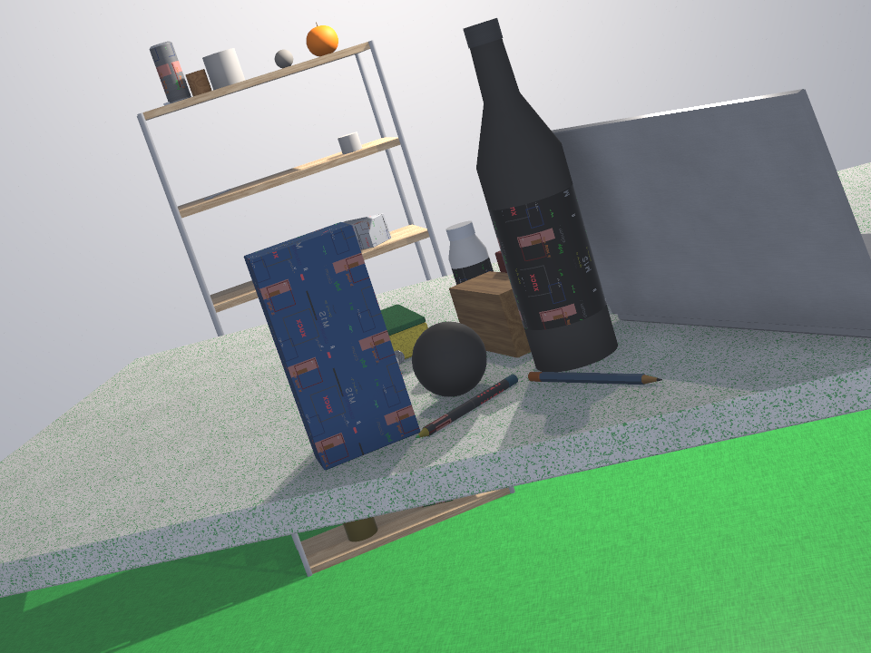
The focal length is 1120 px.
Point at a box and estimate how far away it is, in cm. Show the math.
Location: (333, 344)
Edge pixels: (296, 238), (371, 451)
Apparent span = sqrt((371 - 296)^2 + (451 - 238)^2) = 226 px
Physical span ≈ 18.6 cm
Distance from the camera = focal length * physical span / apparent span = 1120 * 18.6 / 226 = 92.2 cm
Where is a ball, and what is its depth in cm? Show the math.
Location: (449, 359)
Edge pixels: (412, 359), (486, 359)
Apparent span = 486 - 412 = 74 px
Physical span ≈ 6.5 cm
Distance from the camera = focal length * physical span / apparent span = 1120 * 6.5 / 74 = 98.4 cm
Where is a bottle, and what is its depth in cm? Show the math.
Location: (536, 219)
Edge pixels: (480, 23), (579, 367)
Apparent span = sqrt((579 - 480)^2 + (367 - 23)^2) = 358 px
Physical span ≈ 30.1 cm
Distance from the camera = focal length * physical span / apparent span = 1120 * 30.1 / 358 = 94.2 cm
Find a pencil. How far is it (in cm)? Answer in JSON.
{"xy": [592, 377], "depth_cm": 91.3}
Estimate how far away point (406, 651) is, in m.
2.187
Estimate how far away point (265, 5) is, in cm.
418.0
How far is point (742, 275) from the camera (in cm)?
89.3
